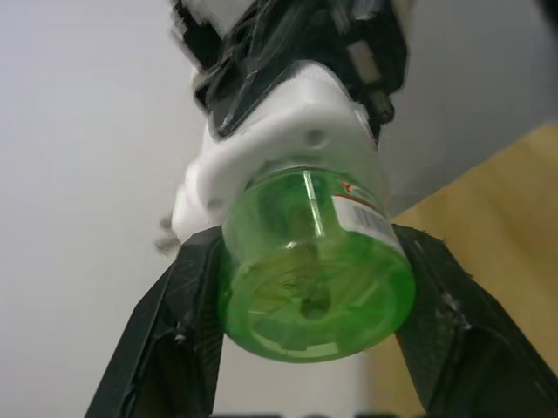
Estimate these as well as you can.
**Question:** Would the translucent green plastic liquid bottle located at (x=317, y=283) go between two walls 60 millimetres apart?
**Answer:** Yes.

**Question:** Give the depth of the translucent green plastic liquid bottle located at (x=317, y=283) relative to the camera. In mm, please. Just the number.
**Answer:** 71

